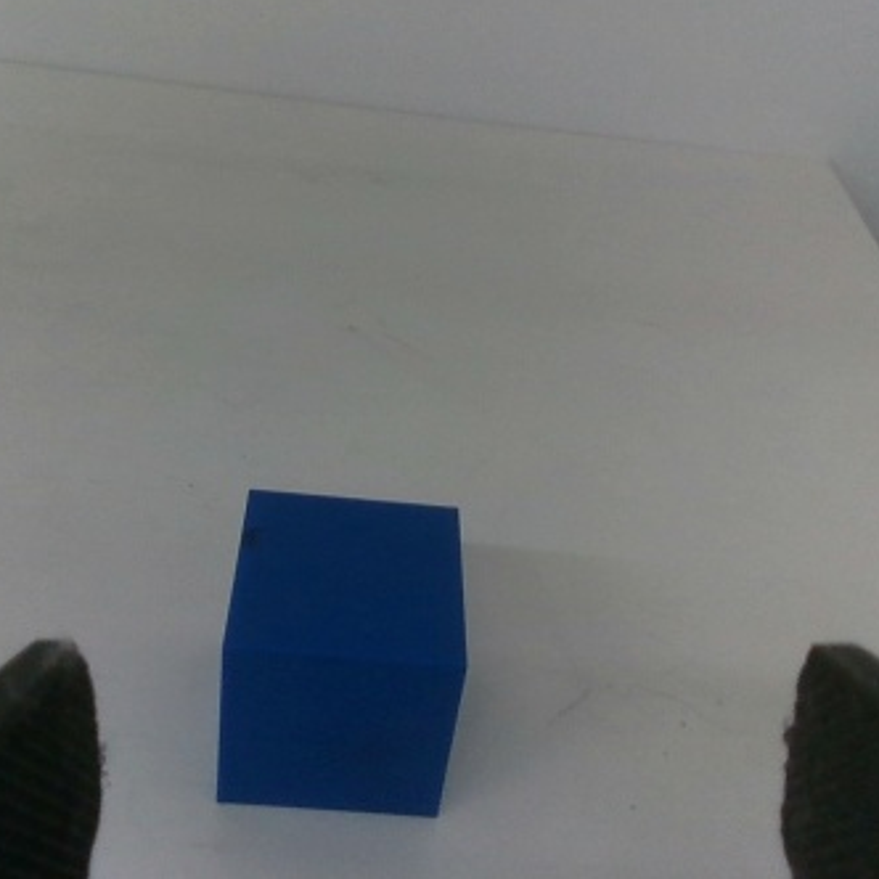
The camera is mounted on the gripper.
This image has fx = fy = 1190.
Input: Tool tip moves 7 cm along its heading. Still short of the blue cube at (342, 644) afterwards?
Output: Yep.
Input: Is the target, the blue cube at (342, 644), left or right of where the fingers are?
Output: left
